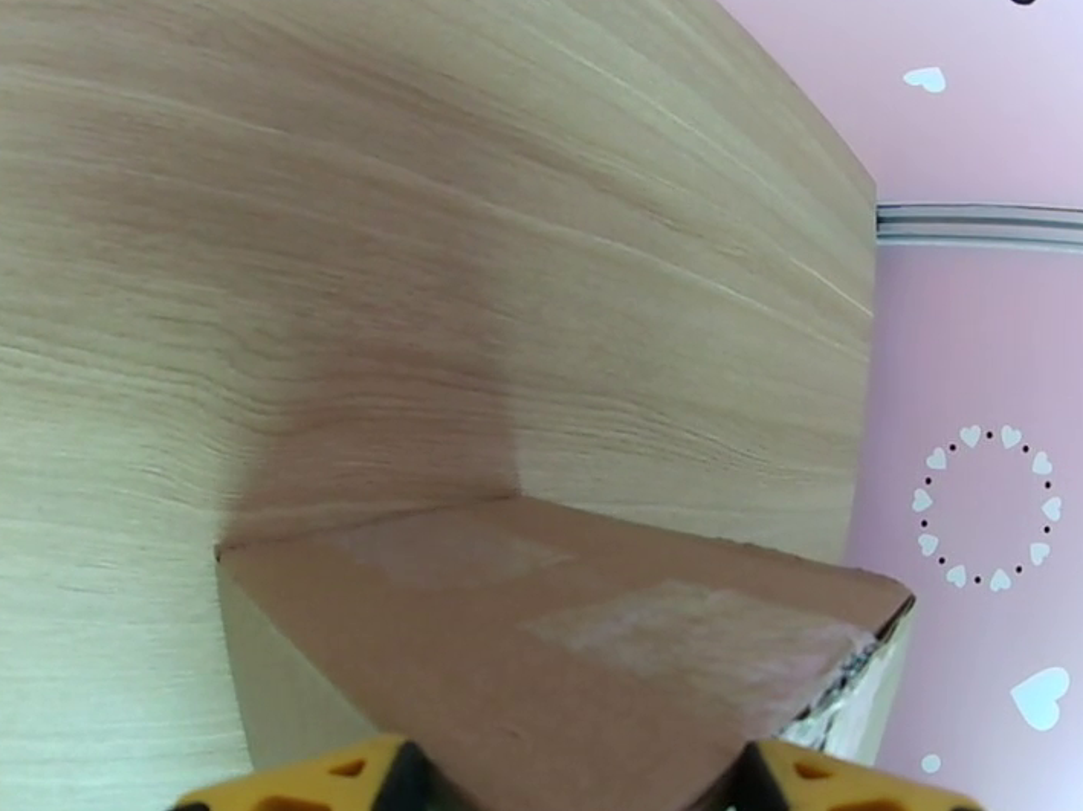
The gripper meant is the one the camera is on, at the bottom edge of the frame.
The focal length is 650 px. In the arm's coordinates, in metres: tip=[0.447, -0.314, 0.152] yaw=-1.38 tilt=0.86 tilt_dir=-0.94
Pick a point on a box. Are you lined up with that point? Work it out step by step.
Box: at (564, 663)
Going straight down, the gripper lands at: (589, 768)
Gap right in the image ≈ 0.019 m (measured parallel to the ground, though from here the point appears left of the landing spot)
Gap up in the image ≈ 0.003 m
Image right, in the arm's axes = (cos(yaw), sin(yaw)) = (cos(-1.38), sin(-1.38)) = (0.190, -0.982)
Image up, in the arm's axes = (-sin(yaw), cos(yaw)) = (0.982, 0.190)
Move = gap right * image right + gap up * image up = 0.019 * (0.190, -0.982) + 0.003 * (0.982, 0.190) = (0.007, -0.018) m
New position = tip + move = (0.447, -0.314) + (0.007, -0.018) = (0.454, -0.332) m
Length of the move = sqrt(0.007^2 + (-0.018)^2) = 0.019 m
Lined up (within 0.02 m)? 0.019 < 0.02, so yes
